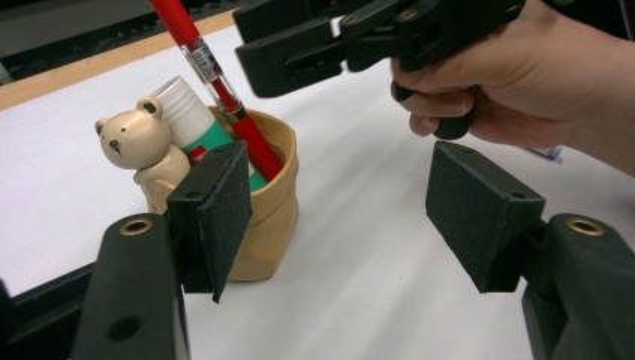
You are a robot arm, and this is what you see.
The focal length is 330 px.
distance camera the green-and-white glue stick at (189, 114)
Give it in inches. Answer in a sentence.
Relative to the camera, the green-and-white glue stick at (189, 114) sits at a depth of 6.0 inches.
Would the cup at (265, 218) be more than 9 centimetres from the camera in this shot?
yes
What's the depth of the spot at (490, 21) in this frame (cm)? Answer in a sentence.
Seen from the camera, the spot at (490, 21) lies at a depth of 13.5 centimetres.
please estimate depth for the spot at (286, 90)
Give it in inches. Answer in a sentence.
The spot at (286, 90) has a depth from the camera of 5.5 inches.
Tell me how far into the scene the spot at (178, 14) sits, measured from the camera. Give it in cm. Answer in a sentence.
Looking through the camera, the spot at (178, 14) is about 14.6 centimetres away.
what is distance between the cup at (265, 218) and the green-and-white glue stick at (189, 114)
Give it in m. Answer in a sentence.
Taking depth into account, the cup at (265, 218) and the green-and-white glue stick at (189, 114) are 0.061 metres apart.
